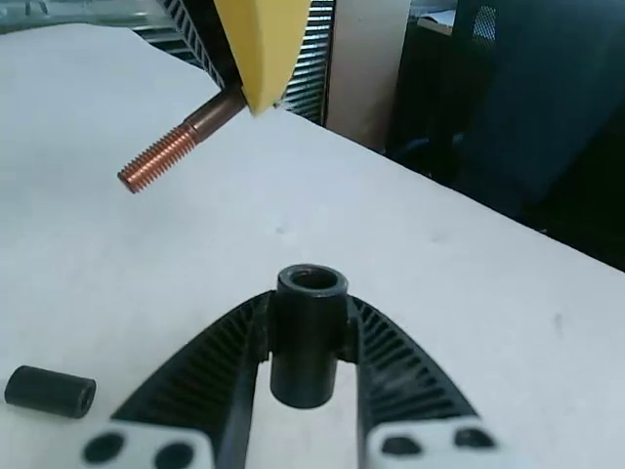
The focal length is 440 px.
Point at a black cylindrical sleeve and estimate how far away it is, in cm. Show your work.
Position in the image: (310, 342)
Edge pixels: (305, 408), (310, 265)
Size in pixels = √((310 − 305)² + (408 − 265)²) = 143 px
Actual size ≈ 4.2 cm
Distance from the camera = focal length × actual size / size in pixels = 440 × 4.2 / 143 = 12.9 cm
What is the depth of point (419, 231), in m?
0.377
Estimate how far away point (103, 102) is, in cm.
45.2
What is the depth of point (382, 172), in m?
0.450
